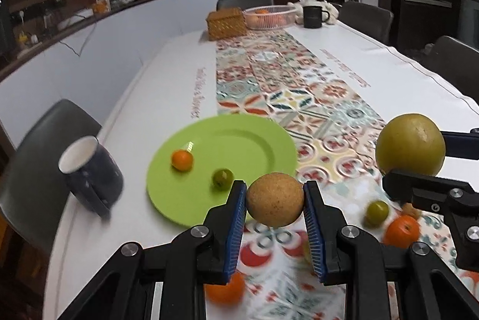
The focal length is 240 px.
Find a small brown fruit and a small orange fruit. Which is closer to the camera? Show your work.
Small brown fruit: pixel (276, 195), depth ≈ 10.8 cm
Small orange fruit: pixel (181, 160), depth ≈ 31.6 cm
Compare the depths: 10.8 < 31.6
Closer to the camera: small brown fruit
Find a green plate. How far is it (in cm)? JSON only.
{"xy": [252, 146], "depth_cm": 36.2}
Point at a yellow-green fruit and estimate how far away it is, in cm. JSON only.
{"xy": [410, 144], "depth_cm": 12.4}
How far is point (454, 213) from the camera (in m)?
0.084
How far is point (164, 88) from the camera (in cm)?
58.5
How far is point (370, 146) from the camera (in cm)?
34.8
